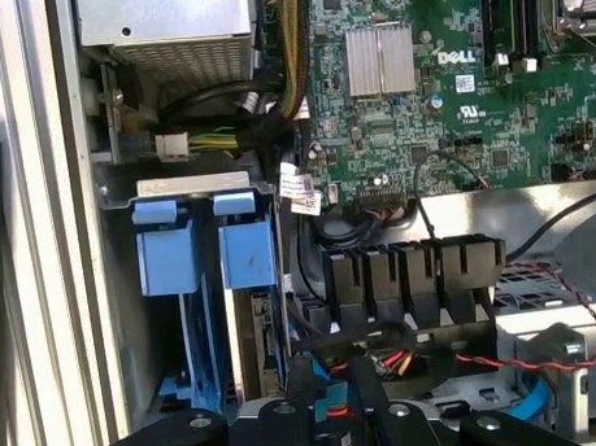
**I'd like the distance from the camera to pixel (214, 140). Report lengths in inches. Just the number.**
10.5

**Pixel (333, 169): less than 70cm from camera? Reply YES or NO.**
YES

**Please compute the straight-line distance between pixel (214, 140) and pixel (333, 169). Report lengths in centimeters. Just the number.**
10.6

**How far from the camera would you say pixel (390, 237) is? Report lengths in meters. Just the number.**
0.369

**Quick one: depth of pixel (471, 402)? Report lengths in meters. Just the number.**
0.285

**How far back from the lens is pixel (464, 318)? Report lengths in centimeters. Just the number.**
28.6

